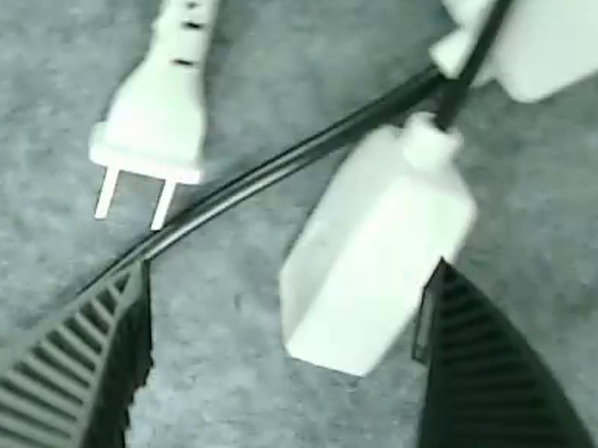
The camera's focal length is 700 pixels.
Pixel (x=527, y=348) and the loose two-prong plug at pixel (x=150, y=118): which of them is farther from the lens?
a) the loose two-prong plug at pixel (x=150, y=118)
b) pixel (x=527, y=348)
a)
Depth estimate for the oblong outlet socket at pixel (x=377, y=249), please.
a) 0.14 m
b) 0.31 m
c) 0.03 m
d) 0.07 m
a)
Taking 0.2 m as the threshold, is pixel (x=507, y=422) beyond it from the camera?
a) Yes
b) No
b)
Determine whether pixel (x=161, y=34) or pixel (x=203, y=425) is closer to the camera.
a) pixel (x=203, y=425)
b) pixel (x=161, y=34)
b)
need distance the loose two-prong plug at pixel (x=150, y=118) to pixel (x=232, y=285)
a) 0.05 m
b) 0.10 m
a)
